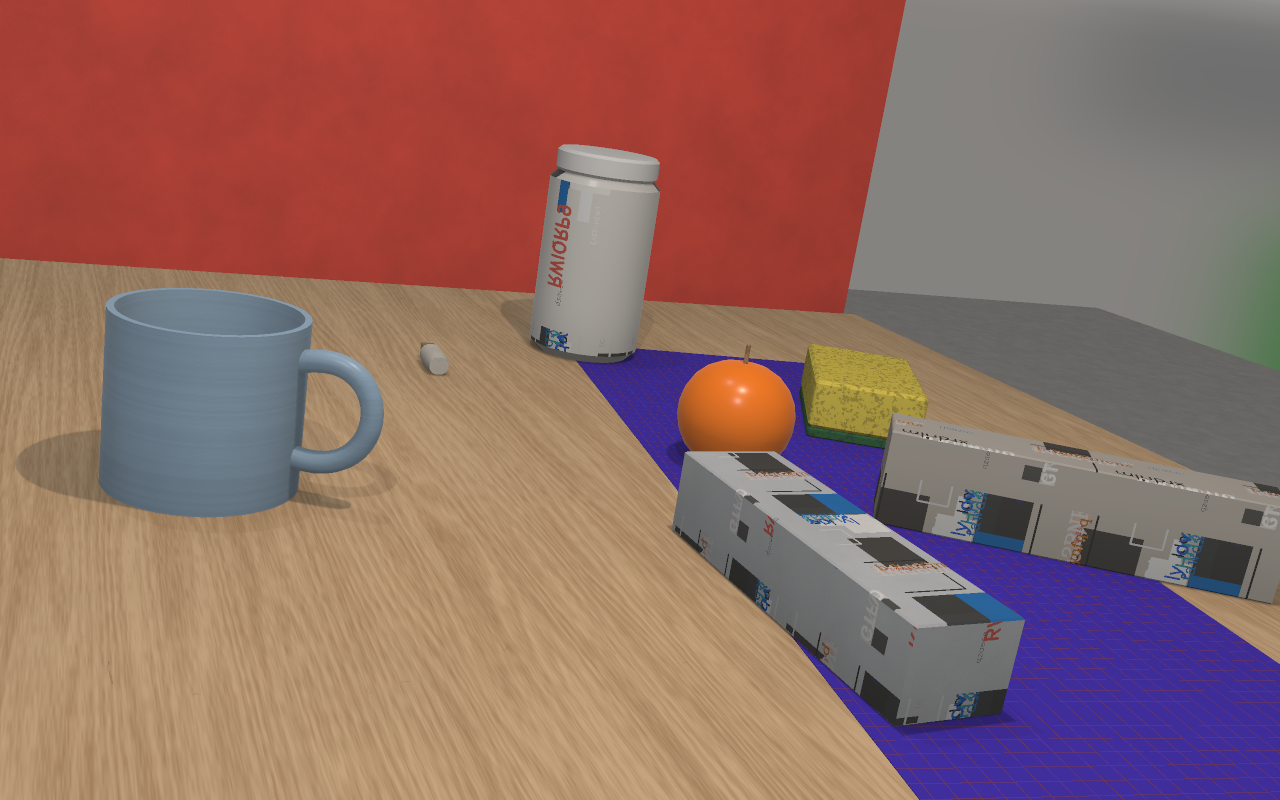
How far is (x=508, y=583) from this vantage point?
51.0cm

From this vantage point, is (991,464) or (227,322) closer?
(227,322)

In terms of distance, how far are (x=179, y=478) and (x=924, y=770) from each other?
0.31m

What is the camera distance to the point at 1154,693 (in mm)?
503

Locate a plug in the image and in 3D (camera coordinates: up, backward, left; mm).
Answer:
(433, 358), at (25, -778, 125)

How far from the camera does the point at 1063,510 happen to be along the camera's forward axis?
24.63 inches

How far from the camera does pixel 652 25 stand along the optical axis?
107.4cm

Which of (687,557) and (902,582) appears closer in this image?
(902,582)

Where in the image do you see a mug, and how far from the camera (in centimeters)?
[216, 402], 51.4 centimeters

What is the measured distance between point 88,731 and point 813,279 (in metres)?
0.93

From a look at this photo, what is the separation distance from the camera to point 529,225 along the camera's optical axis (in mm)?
1085

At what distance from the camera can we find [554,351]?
868mm

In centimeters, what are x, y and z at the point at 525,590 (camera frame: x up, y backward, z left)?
(-7.5, -50.6, 4.5)

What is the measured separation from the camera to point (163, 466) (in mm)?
518

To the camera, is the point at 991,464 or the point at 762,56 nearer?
the point at 991,464

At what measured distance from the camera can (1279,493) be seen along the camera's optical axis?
62.9 cm

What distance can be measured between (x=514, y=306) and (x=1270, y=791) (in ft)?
2.23

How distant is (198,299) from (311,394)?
13.9 centimetres

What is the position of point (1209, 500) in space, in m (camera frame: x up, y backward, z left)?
(-0.048, -0.612, -0.271)
